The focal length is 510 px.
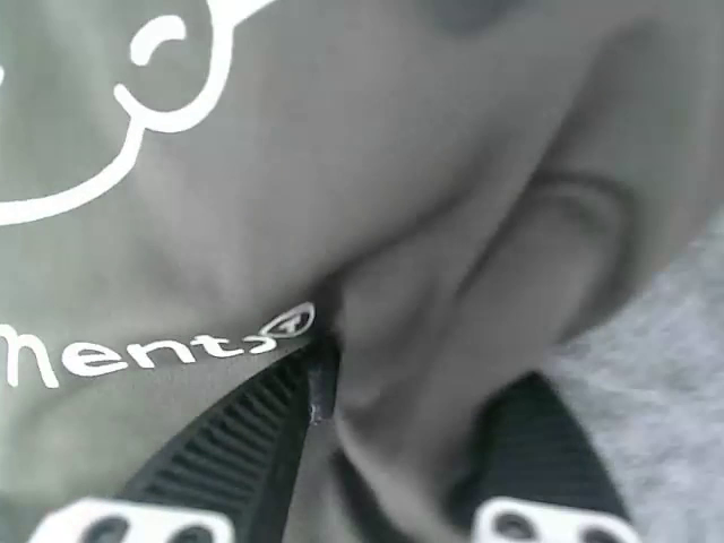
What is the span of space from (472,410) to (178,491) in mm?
57

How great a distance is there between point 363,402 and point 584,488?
0.049m

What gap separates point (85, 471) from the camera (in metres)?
0.147

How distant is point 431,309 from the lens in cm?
10.8

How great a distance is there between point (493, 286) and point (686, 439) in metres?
0.059

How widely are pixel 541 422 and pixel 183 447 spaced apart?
66mm

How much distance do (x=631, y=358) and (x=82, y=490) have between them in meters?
0.152

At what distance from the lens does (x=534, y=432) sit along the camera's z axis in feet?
0.309

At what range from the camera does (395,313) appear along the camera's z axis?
11.0 centimetres

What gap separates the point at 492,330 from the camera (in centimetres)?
10.5

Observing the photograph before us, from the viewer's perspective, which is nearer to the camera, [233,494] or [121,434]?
[233,494]

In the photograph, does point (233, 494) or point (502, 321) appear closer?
point (233, 494)

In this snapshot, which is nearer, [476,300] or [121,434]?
[476,300]

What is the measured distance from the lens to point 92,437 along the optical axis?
0.144m

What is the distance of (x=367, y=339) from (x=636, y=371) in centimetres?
6.0

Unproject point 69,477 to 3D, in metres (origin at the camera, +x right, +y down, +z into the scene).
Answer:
(-0.088, 0.060, 0.148)

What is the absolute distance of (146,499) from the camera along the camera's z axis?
0.265 feet

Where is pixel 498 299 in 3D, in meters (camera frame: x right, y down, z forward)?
(0.026, 0.006, 0.105)

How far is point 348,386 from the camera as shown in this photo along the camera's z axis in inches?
4.60

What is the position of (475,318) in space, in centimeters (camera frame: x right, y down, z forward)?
(2.1, 1.0, 10.6)

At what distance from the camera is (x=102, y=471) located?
0.146 m

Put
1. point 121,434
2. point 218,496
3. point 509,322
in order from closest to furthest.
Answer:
point 218,496, point 509,322, point 121,434

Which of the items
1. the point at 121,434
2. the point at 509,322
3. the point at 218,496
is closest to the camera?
the point at 218,496
